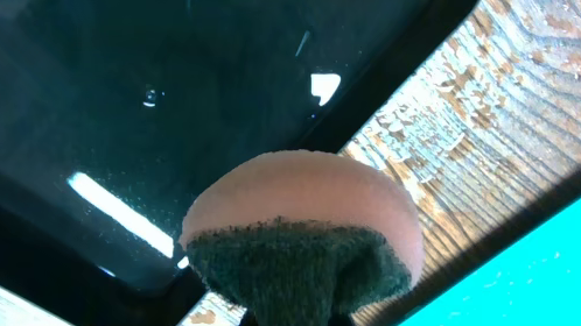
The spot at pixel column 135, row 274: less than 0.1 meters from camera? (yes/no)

no

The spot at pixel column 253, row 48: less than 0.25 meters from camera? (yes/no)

yes

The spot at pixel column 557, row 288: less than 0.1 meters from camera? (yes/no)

no

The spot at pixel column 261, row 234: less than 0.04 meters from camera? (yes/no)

no

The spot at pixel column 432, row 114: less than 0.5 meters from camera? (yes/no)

yes

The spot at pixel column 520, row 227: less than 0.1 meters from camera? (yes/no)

no

